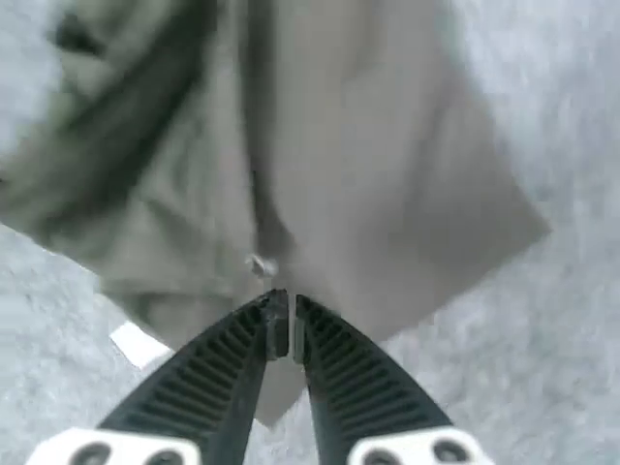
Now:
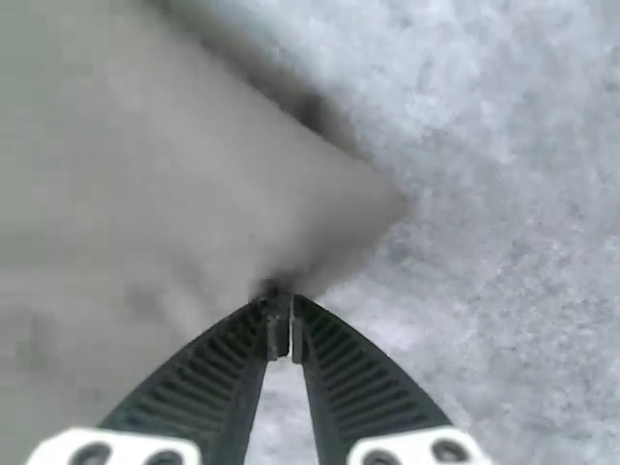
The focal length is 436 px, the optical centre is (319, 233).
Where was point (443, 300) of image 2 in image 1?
[519, 300]
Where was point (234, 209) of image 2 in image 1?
[416, 212]
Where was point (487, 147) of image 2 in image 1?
[576, 207]
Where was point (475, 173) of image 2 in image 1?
[564, 221]
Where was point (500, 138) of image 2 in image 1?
[585, 203]
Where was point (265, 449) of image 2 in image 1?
hidden
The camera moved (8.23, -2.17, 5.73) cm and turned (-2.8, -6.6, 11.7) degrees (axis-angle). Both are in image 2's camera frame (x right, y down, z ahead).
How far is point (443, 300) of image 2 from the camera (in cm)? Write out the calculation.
Same point in image 1: (519, 300)
Lens distortion: small
Without the rotation = (519, 300) rotated by (2.8, 6.6, -11.7) degrees = (590, 232)
Parallax in x = 590 - 443 = 147 px
Pixels from centre = 590 - 319 = 271 px
Depth = (focal length * move right - pixels from centre * move ahead) / parallax = (436 * 8.23 - 271 * 5.73) / 147 = (3588.28 - 1552.83) / 147 = 2035.45 / 147 = 13.8 cm
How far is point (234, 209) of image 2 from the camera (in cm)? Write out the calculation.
Same point in image 1: (416, 212)
Lens distortion: small
Without the rotation = (416, 212) rotated by (2.8, 6.6, -11.7) degrees = (462, 164)
Parallax in x = 462 - 234 = 228 px
Pixels from centre = 462 - 319 = 143 px
Depth = (focal length * move right - pixels from centre * move ahead) / parallax = (436 * 8.23 - 143 * 5.73) / 228 = (3588.28 - 819.39) / 228 = 2768.89 / 228 = 12.1 cm
